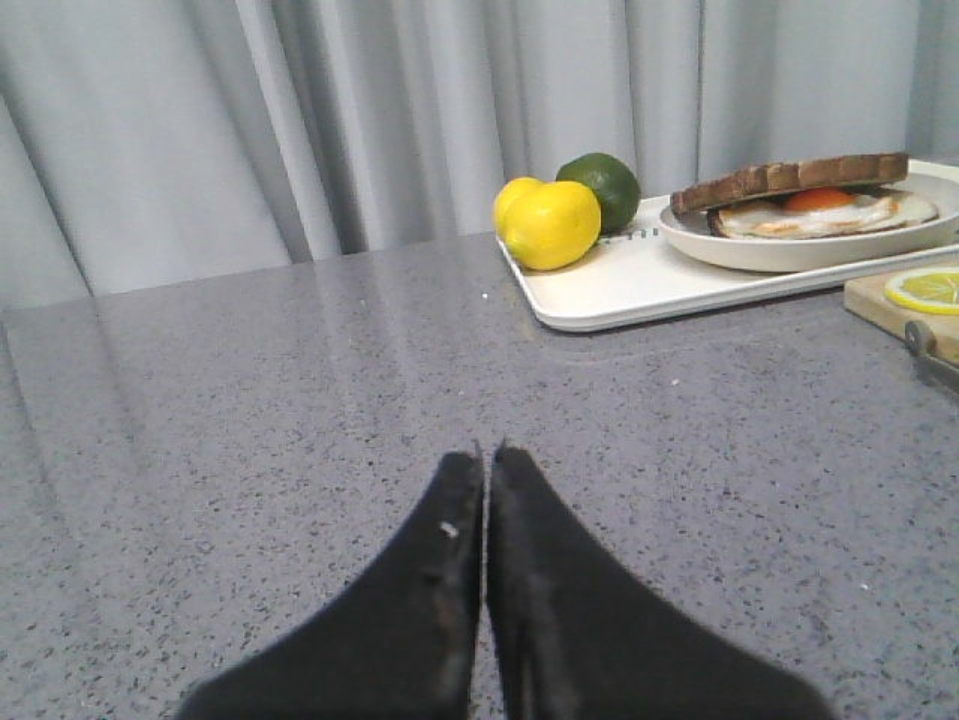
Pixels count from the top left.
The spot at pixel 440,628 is 11.3 centimeters above the counter.
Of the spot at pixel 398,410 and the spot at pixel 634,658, the spot at pixel 398,410 is lower.
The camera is 16.3 centimeters above the counter.
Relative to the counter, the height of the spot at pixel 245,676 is 11.8 centimeters.
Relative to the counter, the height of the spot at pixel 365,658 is 11.6 centimeters.
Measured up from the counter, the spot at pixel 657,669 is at 11.2 centimeters.
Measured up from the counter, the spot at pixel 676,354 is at 0.0 centimeters.
